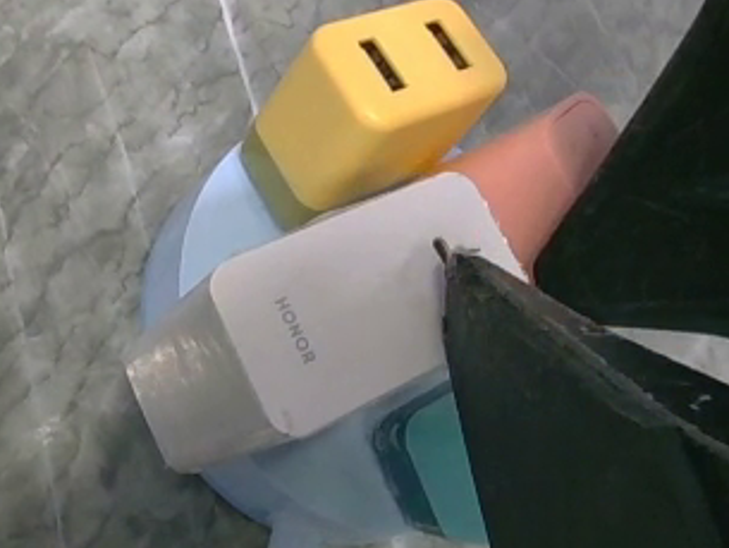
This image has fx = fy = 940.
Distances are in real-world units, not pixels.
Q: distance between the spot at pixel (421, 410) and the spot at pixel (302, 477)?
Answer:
Somewhere around 0.028 m.
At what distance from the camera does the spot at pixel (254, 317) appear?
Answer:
Depth: 0.142 m.
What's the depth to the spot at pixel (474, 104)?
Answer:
It's 0.190 m away.
